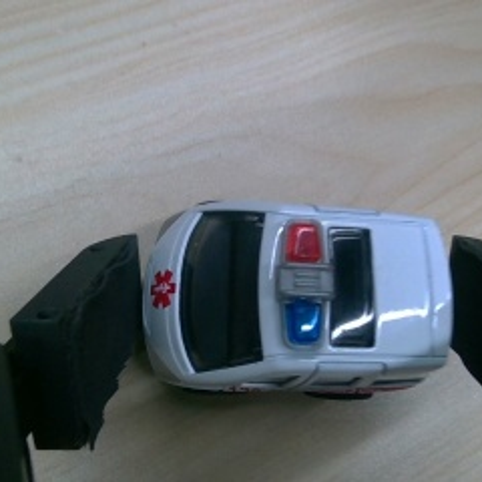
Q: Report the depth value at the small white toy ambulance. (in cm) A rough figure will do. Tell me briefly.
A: The depth is 7 cm.
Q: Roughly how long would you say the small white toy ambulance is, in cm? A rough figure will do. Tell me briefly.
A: It's 6 cm long.
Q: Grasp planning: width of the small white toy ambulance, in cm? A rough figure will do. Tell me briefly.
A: I'd estimate 3 cm.
